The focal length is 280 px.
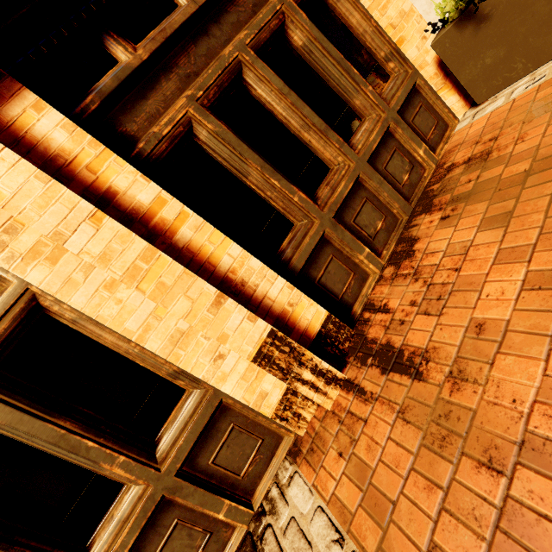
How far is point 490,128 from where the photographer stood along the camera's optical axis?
2672mm

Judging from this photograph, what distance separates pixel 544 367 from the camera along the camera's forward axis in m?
1.23

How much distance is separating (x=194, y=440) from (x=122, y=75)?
2.74 meters

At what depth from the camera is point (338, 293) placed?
2635 millimetres

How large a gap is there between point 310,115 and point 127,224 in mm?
1904

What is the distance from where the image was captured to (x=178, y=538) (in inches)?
79.5

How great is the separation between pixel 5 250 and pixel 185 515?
217 cm

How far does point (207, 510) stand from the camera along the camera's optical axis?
2.05 meters

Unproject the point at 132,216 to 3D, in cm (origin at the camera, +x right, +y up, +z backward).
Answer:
(-97, 41, -187)

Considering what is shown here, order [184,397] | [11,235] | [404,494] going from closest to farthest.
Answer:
[404,494] < [11,235] < [184,397]

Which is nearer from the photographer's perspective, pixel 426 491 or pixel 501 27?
pixel 426 491

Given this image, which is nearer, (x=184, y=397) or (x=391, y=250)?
(x=184, y=397)

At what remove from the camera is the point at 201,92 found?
2.22 meters

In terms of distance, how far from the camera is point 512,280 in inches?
62.2

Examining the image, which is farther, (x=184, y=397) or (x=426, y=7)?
(x=426, y=7)

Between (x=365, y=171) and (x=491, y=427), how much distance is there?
7.56ft

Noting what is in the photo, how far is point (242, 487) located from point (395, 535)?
4.30ft

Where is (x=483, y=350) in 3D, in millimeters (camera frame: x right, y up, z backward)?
(1115, -401, -1483)

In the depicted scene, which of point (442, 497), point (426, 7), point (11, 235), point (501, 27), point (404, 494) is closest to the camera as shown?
point (442, 497)

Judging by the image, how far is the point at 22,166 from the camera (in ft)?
5.08

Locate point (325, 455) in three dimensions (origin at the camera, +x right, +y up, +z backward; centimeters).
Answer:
(35, -125, -192)

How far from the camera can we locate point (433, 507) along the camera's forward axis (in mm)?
1248

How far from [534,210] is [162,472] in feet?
9.97
